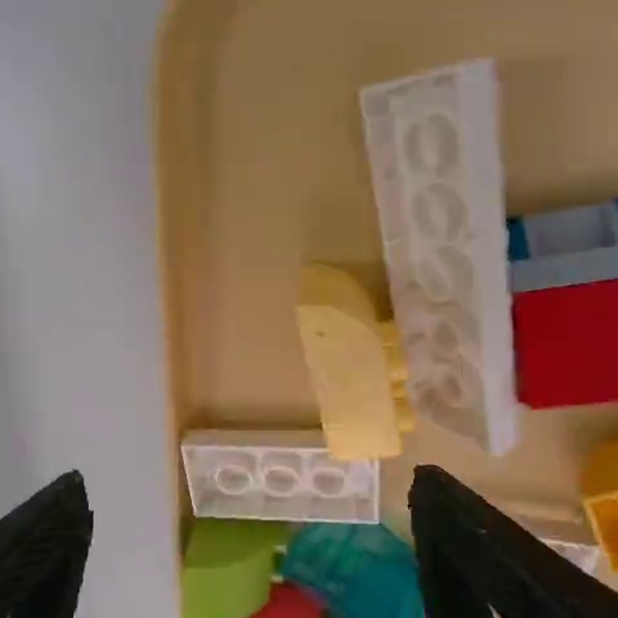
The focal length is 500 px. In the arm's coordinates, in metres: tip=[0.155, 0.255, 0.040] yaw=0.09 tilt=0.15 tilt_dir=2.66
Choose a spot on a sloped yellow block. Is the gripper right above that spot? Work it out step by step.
Sloped yellow block: at (349, 386)
Spot straight below the gripper: (278, 338)
Error right in the picture ≈ 0.021 m
Error up in the picture ≈ 0.000 m
Picture right, in the arm's axes = (cos(yaw), sin(yaw)) = (cos(0.09), sin(0.09)) = (0.996, 0.090)
Picture up, in the arm's axes = (-sin(yaw), cos(yaw)) = (-0.090, 0.996)
Move = error right * picture right + error up * picture up = 0.021 * (0.996, 0.090) + 0.000 * (-0.090, 0.996) = (0.021, 0.002) m
New position = tip + move = (0.155, 0.255) + (0.021, 0.002) = (0.176, 0.257) m
Length of the move = sqrt(0.021^2 + 0.002^2) = 0.021 m
Lined up (within 0.02 m)? 0.021 >= 0.02, so no
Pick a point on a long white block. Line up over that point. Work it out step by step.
Long white block: at (446, 256)
Spot straight below the gripper: (278, 338)
Error right in the picture ≈ 0.043 m
Error up in the picture ≈ 0.033 m
Picture right, in the arm's axes = (cos(yaw), sin(yaw)) = (cos(0.09), sin(0.09)) = (0.996, 0.090)
Picture up, in the arm's axes = (-sin(yaw), cos(yaw)) = (-0.090, 0.996)
Move = error right * picture right + error up * picture up = 0.043 * (0.996, 0.090) + 0.033 * (-0.090, 0.996) = (0.040, 0.037) m
New position = tip + move = (0.155, 0.255) + (0.040, 0.037) = (0.195, 0.292) m
Length of the move = sqrt(0.040^2 + 0.037^2) = 0.054 m
Lined up before moving (within 0.02 m)? 0.054 >= 0.02, so no
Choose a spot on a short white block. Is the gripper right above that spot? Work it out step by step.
Short white block: at (278, 475)
Spot straight below the gripper: (278, 338)
Error right in the picture ≈ 0.001 m
Error up in the picture ≈ -0.046 m
Picture right, in the arm's axes = (cos(yaw), sin(yaw)) = (cos(0.09), sin(0.09)) = (0.996, 0.090)
Picture up, in the arm's axes = (-sin(yaw), cos(yaw)) = (-0.090, 0.996)
Move = error right * picture right + error up * picture up = 0.001 * (0.996, 0.090) + (-0.046) * (-0.090, 0.996) = (0.005, -0.046) m
New position = tip + move = (0.155, 0.255) + (0.005, -0.046) = (0.160, 0.209) m
Length of the move = sqrt(0.005^2 + (-0.046)^2) = 0.046 m
Lined up (within 0.02 m)? 0.046 >= 0.02, so no
